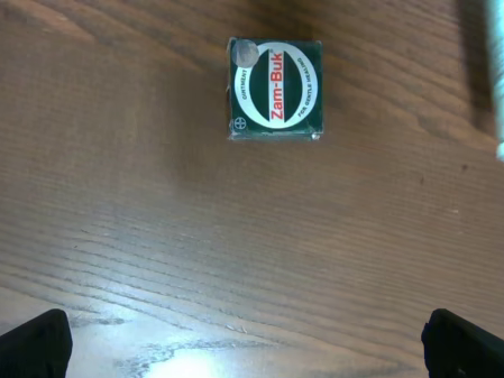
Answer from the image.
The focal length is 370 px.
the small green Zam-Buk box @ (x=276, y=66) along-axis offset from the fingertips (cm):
18.2
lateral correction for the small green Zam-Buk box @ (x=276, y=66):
right
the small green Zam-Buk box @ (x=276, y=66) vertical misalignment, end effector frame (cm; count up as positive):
4.7
